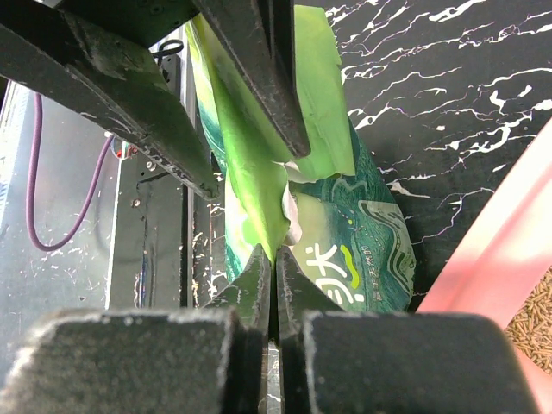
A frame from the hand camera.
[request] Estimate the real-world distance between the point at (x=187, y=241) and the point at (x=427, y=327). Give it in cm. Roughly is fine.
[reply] 40 cm.
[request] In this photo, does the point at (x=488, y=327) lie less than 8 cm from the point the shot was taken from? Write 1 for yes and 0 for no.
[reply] 1
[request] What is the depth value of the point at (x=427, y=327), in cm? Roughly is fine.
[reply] 3 cm.
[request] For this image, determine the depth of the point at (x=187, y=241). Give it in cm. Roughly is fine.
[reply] 41 cm.
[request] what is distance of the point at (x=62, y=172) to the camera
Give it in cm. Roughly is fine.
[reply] 59 cm.
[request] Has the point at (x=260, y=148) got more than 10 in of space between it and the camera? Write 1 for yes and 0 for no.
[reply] 0
